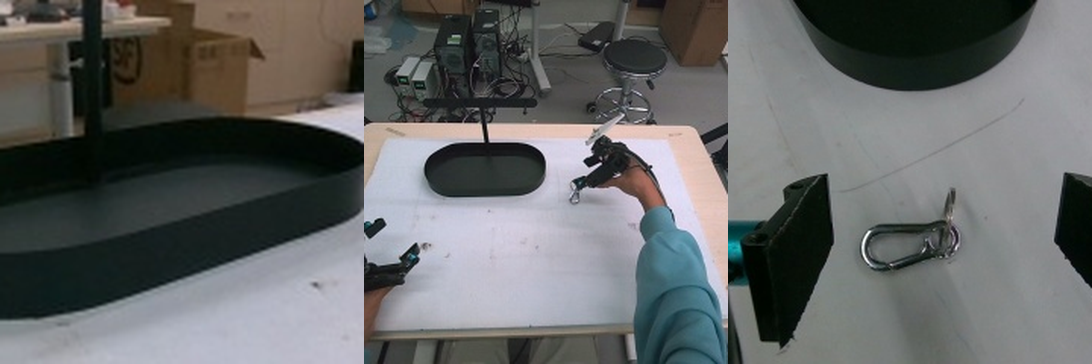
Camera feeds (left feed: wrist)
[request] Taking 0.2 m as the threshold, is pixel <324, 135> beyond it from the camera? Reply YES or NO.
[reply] YES.
